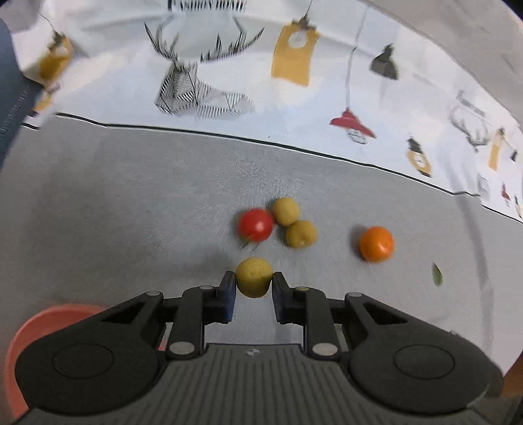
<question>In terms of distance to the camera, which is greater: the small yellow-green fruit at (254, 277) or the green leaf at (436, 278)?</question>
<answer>the green leaf</answer>
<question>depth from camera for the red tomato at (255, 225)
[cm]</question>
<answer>20.8 cm</answer>
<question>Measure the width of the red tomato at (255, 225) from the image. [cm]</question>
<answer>3.1 cm</answer>
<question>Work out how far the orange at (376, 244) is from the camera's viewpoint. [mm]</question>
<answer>221 mm</answer>
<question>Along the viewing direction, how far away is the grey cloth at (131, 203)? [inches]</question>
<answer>8.1 in</answer>
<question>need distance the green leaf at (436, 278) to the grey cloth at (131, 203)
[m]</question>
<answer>0.373 m</answer>
